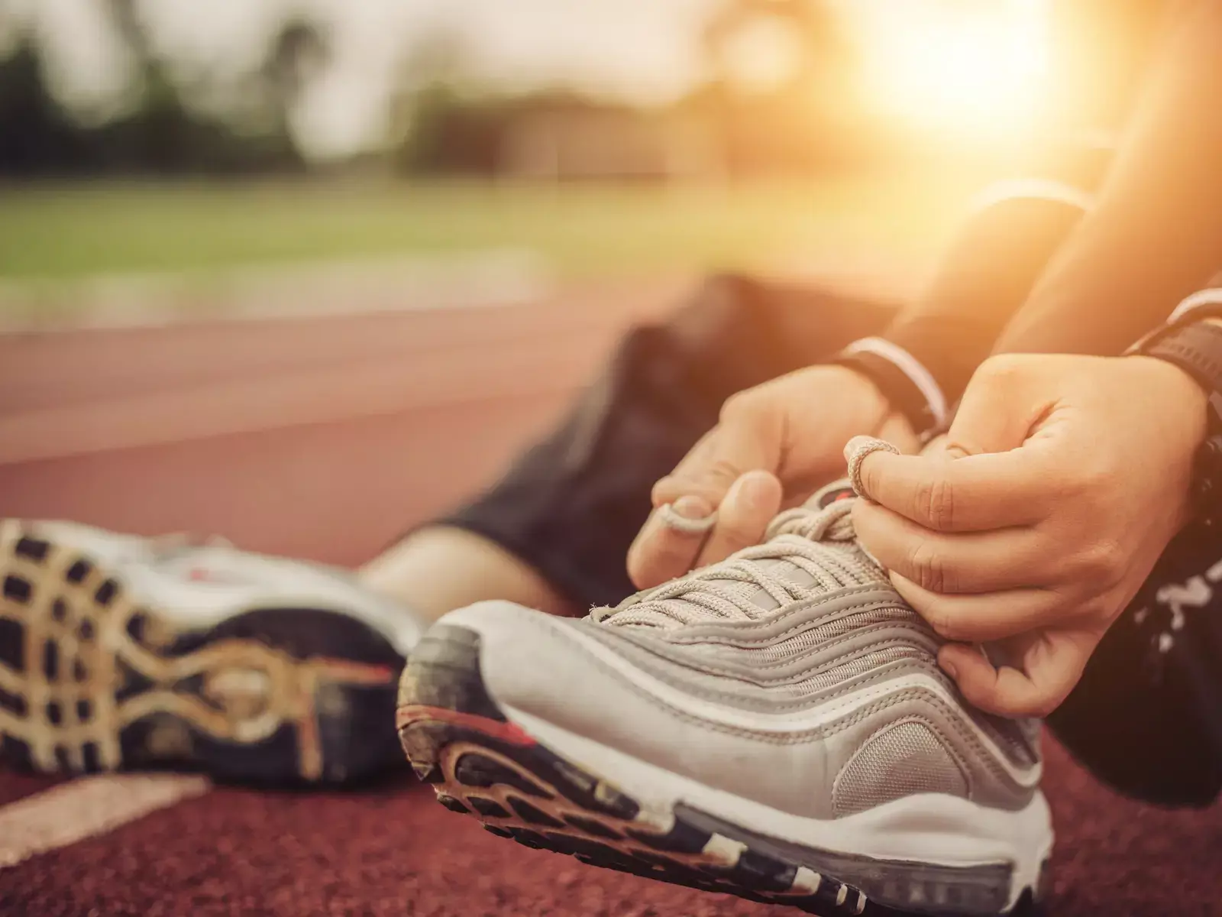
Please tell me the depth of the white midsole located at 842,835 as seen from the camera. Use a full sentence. The camera's distance to the white midsole located at 842,835 comes out to 73.7 centimetres.
